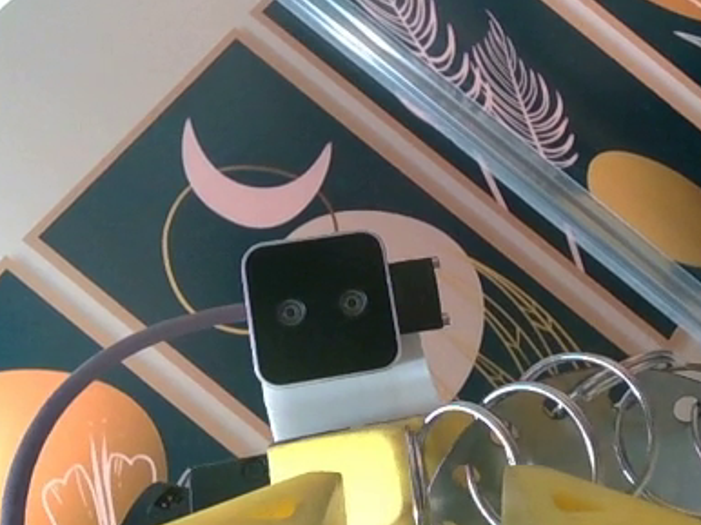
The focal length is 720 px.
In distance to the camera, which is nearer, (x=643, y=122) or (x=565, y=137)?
(x=643, y=122)

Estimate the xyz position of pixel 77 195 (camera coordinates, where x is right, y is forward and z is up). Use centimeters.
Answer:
(-28.6, 77.6, 7.1)

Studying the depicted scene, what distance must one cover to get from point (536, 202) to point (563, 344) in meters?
0.165

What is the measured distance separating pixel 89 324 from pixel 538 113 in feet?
1.674

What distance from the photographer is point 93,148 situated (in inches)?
30.96

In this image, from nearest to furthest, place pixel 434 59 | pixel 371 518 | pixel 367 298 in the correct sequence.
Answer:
pixel 371 518 < pixel 367 298 < pixel 434 59

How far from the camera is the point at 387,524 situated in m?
0.120

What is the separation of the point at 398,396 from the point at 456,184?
646 mm

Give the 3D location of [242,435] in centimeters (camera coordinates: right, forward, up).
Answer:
(-10.9, 75.2, -17.6)

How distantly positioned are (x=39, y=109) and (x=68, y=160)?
0.211 feet

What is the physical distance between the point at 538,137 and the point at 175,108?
0.401 meters

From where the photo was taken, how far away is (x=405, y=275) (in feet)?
0.693

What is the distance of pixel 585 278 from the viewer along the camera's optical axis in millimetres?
813

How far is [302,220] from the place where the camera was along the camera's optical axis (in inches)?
31.39

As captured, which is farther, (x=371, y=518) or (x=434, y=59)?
(x=434, y=59)

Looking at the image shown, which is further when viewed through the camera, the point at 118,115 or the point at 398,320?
the point at 118,115

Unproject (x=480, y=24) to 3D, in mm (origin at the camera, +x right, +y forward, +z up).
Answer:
(125, 676, 229)

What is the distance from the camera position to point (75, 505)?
726 millimetres

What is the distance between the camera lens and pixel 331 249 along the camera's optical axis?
0.208 metres

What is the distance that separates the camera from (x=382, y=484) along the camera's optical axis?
0.122 meters

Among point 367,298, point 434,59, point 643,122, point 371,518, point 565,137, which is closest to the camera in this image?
point 371,518

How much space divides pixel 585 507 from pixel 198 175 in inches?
29.58

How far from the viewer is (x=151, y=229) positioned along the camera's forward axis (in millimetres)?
779
